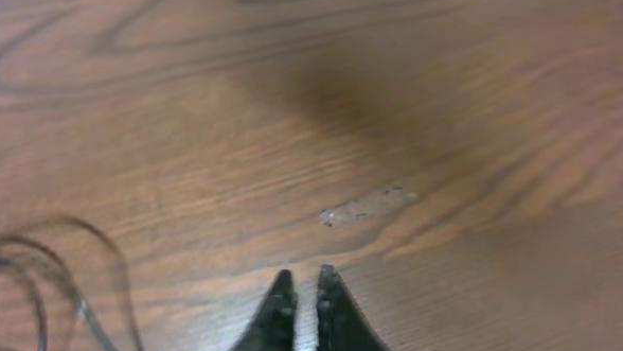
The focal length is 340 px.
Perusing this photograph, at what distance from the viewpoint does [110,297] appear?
0.272 m

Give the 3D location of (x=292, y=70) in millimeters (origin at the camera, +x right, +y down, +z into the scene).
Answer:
(-17, -92, 302)

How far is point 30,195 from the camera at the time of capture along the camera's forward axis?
28.0 centimetres

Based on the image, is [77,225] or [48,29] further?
[48,29]

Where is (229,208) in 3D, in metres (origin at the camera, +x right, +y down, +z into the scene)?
(-0.069, 0.027, 0.285)

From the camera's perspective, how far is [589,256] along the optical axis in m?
0.291

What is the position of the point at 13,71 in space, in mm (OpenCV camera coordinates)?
(-265, -92, 292)

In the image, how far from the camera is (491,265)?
287 millimetres

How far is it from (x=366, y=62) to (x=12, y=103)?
313 millimetres

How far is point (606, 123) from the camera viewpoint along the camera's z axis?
30.6 cm

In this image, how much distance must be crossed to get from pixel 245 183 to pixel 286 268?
7.8cm

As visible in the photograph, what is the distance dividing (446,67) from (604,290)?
225 millimetres

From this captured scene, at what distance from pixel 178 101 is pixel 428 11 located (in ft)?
0.779

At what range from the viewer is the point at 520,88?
308 millimetres

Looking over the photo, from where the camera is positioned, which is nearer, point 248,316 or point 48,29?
point 248,316

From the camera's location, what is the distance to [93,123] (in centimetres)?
29.0

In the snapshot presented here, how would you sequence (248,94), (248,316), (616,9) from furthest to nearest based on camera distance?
(616,9), (248,94), (248,316)

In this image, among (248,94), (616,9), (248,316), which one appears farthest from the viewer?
(616,9)

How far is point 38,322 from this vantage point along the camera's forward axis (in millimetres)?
268

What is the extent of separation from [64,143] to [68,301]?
13.3 centimetres

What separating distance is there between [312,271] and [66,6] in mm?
323

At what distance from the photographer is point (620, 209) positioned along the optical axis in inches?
11.69

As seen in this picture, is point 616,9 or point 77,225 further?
point 616,9
